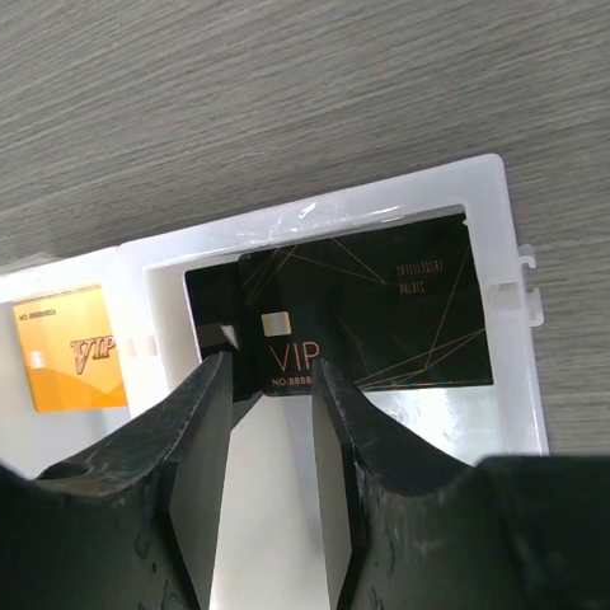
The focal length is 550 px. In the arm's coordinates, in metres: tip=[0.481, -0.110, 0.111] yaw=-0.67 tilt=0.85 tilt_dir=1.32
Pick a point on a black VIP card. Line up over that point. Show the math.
Black VIP card: at (362, 299)
Going straight down, the gripper lands at: (329, 338)
Error right in the image ≈ 0.011 m
Error up in the image ≈ 0.015 m
Image right, in the arm's axes = (cos(yaw), sin(yaw)) = (cos(-0.67), sin(-0.67)) = (0.784, -0.621)
Image up, in the arm's axes = (-sin(yaw), cos(yaw)) = (0.621, 0.784)
Move = error right × image right + error up × image up = 0.011 × (0.784, -0.621) + 0.015 × (0.621, 0.784) = (0.018, 0.005) m
New position = tip + move = (0.481, -0.110) + (0.018, 0.005) = (0.499, -0.105) m
Length of the move = √(0.018² + 0.005²) = 0.019 m
Lined up before the move (within 0.02 m)? 0.019 < 0.02, so yes
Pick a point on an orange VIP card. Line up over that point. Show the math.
Orange VIP card: at (62, 320)
Going straight down, the gripper lands at: (329, 338)
Error right in the image ≈ -0.131 m
Error up in the image ≈ -0.003 m
Image right, in the arm's axes = (cos(yaw), sin(yaw)) = (cos(-0.67), sin(-0.67)) = (0.784, -0.621)
Image up, in the arm's axes = (-sin(yaw), cos(yaw)) = (0.621, 0.784)
Move = error right × image right + error up × image up = -0.131 × (0.784, -0.621) + (-0.003) × (0.621, 0.784) = (-0.105, 0.079) m
New position = tip + move = (0.481, -0.110) + (-0.105, 0.079) = (0.376, -0.031) m
Length of the move = √((-0.105)² + 0.079²) = 0.131 m
Lined up before the move (within 0.02 m)? 0.131 ≥ 0.02, so no
